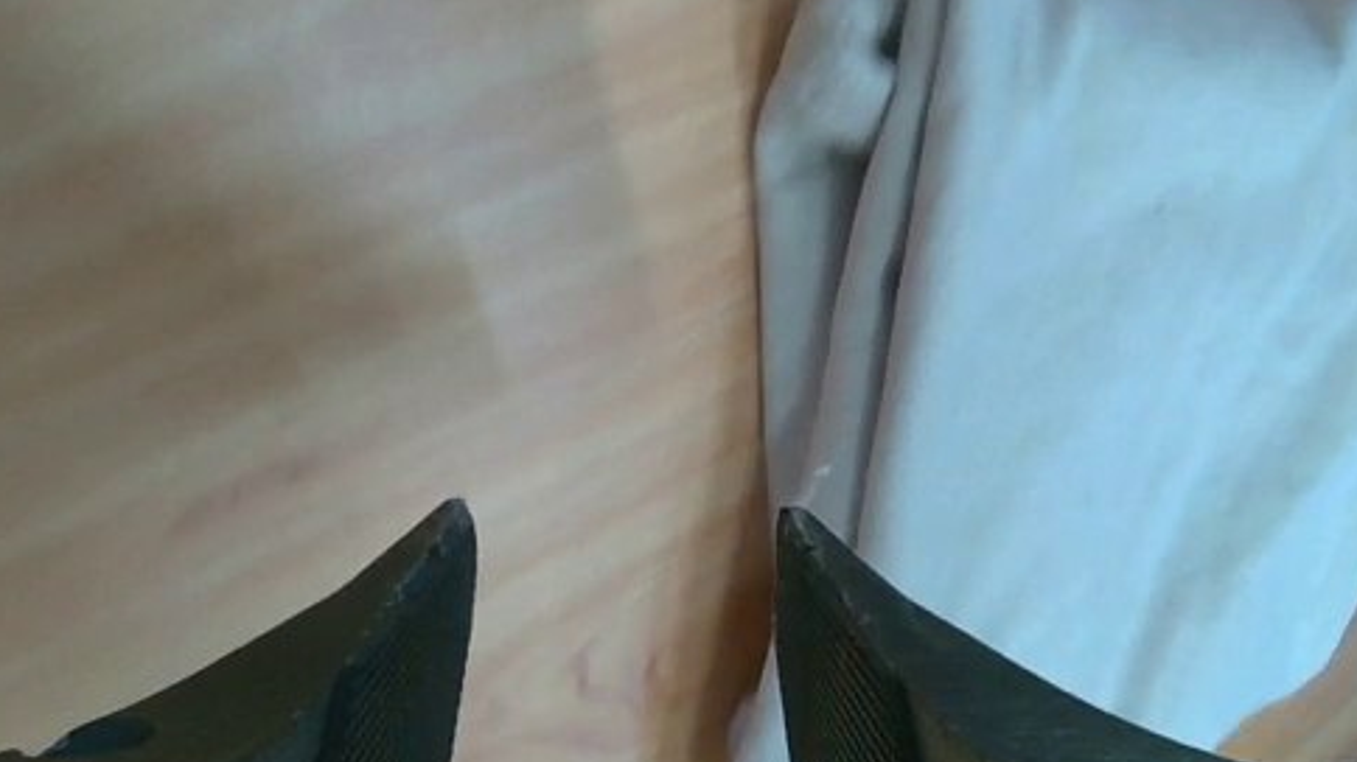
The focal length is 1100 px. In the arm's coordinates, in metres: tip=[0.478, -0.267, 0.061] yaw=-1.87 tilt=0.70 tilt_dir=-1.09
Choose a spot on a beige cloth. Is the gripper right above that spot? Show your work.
Beige cloth: pixel (1136, 264)
Spot straight below the gripper: (492, 423)
Gap right in the picture ≈ 0.129 m
Gap up in the picture ≈ 0.015 m
Picture right, in the arm's axes = (cos(yaw), sin(yaw)) = (cos(-1.87), sin(-1.87)) = (-0.295, -0.956)
Picture up, in the arm's axes = (-sin(yaw), cos(yaw)) = (0.956, -0.295)
Move = gap right × picture right + gap up × picture up = 0.129 × (-0.295, -0.956) + 0.015 × (0.956, -0.295) = (-0.024, -0.128) m
Goal = tip + move = (0.478, -0.267) + (-0.024, -0.128) = (0.454, -0.395) m
Distance to move = √((-0.024)² + (-0.128)²) = 0.130 m
Lined up (within 0.02 m)? 0.130 ≥ 0.02, so no
